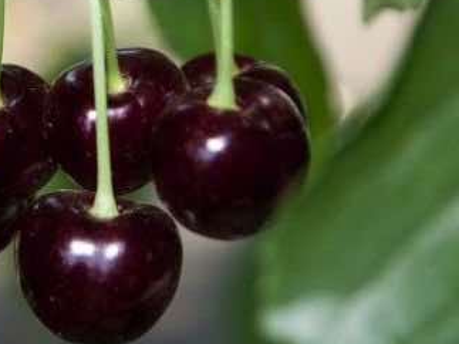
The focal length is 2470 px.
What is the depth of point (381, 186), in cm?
26.8
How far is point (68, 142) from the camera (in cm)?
39.5
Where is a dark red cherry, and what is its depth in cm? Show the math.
Pixel: (97, 267)
Opposite edges: (17, 246), (176, 287)
Span in pixels = sqrt((176 - 17)^2 + (287 - 246)^2) = 164 px
Real span ≈ 2.5 cm
Distance from the camera = focal length * real span / span in pixels = 2470 * 2.5 / 164 = 37.7 cm
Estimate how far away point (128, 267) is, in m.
0.37
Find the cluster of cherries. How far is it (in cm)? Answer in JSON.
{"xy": [43, 137], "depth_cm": 40.2}
